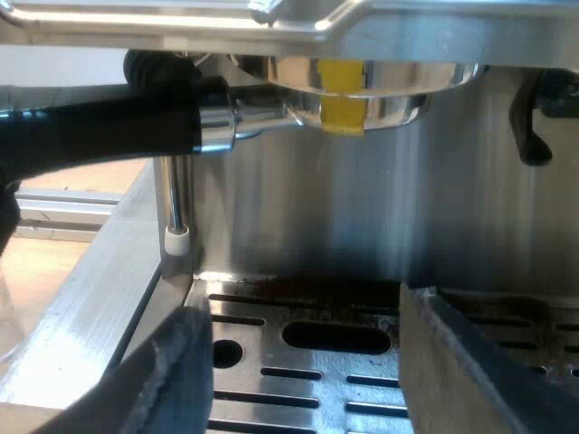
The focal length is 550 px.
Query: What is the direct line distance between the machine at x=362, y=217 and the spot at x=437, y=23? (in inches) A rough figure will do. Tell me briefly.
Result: Close to 7 inches.
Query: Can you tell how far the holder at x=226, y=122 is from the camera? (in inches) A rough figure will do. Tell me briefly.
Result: Around 8 inches.
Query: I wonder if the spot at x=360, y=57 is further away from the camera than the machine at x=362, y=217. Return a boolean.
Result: False
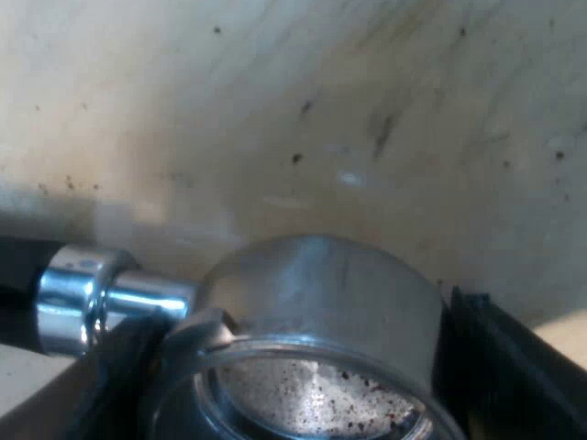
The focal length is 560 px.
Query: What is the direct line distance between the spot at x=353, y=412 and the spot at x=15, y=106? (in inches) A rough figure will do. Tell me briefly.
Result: Close to 4 inches.
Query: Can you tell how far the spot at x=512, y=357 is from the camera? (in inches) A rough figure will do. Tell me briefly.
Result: Around 3 inches.
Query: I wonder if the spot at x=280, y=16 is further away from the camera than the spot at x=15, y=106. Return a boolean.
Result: False
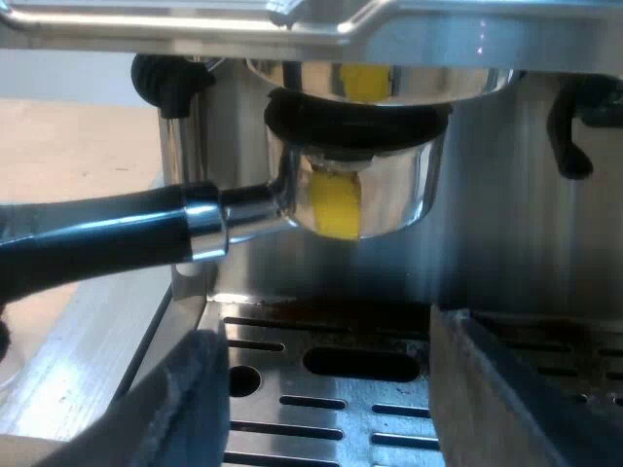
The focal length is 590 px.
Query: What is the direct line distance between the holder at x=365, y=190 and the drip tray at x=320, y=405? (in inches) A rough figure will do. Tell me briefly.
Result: Close to 5 inches.
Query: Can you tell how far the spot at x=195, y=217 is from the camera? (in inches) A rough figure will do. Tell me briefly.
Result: Around 8 inches.
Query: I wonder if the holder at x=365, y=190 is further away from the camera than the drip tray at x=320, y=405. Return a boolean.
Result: False
